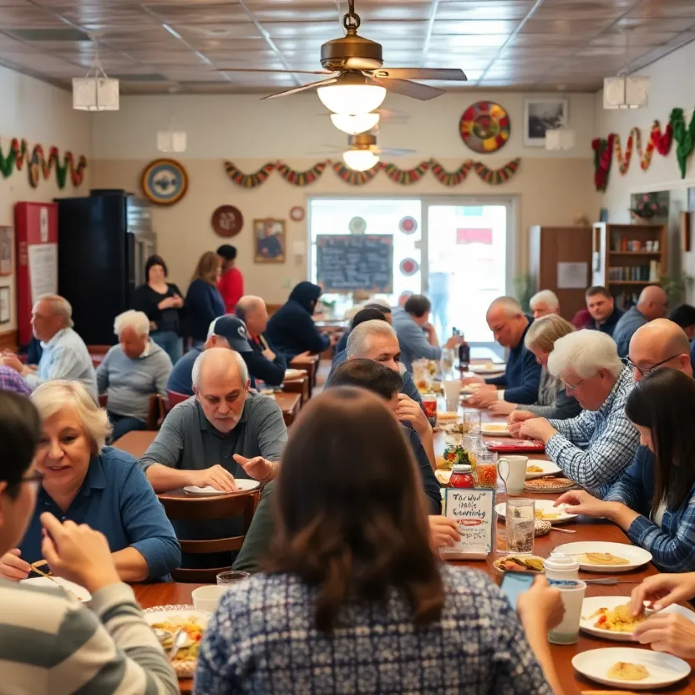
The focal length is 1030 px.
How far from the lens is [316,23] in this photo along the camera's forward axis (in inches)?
317

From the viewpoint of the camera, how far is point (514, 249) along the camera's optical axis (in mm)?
12734

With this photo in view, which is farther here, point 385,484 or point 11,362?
point 11,362

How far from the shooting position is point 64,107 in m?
11.7

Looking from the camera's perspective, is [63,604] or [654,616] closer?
[63,604]

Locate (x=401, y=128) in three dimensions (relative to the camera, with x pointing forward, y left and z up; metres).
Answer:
(12.48, -0.66, 2.66)

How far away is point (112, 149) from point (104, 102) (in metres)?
4.68

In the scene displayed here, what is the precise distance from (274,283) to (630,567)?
402 inches

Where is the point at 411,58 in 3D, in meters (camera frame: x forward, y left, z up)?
(9.84, -0.61, 2.76)

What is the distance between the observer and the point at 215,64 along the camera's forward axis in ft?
33.5

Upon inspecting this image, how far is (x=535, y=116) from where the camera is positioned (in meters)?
12.3

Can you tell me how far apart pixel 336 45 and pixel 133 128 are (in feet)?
29.6

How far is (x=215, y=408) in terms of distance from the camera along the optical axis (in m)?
4.04

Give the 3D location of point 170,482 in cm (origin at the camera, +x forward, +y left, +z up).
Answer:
(381, 65, -50)

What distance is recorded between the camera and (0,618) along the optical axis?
1.43 meters

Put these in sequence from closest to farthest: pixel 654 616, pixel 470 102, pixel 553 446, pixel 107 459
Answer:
1. pixel 654 616
2. pixel 107 459
3. pixel 553 446
4. pixel 470 102

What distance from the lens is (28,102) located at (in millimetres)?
10586

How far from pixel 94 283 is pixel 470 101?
4.94 meters

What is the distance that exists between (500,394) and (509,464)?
121 inches

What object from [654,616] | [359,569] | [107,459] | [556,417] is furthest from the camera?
[556,417]

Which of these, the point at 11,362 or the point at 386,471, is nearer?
the point at 386,471

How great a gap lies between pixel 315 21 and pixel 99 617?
6997 millimetres

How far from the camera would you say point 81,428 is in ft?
9.66
